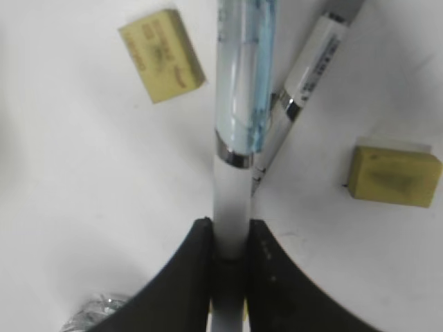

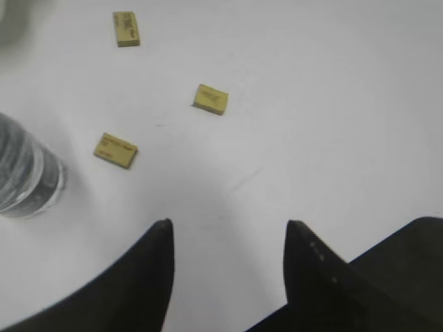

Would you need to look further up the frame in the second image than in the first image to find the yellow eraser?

no

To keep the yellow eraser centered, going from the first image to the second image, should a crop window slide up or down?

down

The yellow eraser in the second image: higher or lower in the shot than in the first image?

lower

